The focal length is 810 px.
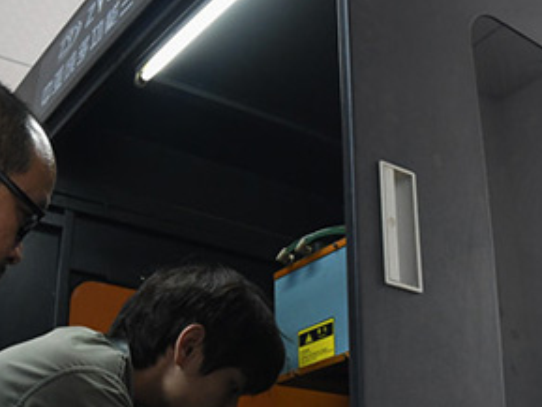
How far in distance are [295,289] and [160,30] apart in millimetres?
569

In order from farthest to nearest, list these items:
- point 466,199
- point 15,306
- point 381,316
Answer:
1. point 15,306
2. point 466,199
3. point 381,316

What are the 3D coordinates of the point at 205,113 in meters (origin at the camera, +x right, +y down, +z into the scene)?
(-0.15, -0.20, 1.83)

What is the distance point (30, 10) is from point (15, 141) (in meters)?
3.29

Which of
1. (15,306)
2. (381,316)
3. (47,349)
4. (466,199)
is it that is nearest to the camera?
(381,316)

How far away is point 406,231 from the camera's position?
0.93 meters

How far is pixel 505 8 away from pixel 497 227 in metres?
0.31

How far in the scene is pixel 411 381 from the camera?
87 cm

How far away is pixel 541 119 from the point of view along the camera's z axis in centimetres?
126

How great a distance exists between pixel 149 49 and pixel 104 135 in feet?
1.26

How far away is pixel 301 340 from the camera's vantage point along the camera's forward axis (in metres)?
1.59

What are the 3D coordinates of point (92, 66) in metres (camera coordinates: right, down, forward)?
(-0.34, -0.26, 1.54)

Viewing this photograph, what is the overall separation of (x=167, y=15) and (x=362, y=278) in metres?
0.70

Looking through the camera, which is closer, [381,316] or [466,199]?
[381,316]

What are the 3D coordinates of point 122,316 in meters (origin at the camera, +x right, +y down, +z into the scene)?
(-0.29, 0.22, 1.58)

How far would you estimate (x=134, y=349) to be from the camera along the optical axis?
1.54 metres

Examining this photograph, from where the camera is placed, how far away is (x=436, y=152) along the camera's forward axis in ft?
3.34

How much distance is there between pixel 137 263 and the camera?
1889 millimetres

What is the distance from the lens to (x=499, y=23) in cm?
120

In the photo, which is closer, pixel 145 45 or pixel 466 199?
pixel 466 199

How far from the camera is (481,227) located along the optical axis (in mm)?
1032

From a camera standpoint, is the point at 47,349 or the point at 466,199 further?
the point at 47,349

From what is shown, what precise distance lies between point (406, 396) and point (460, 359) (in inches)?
4.3
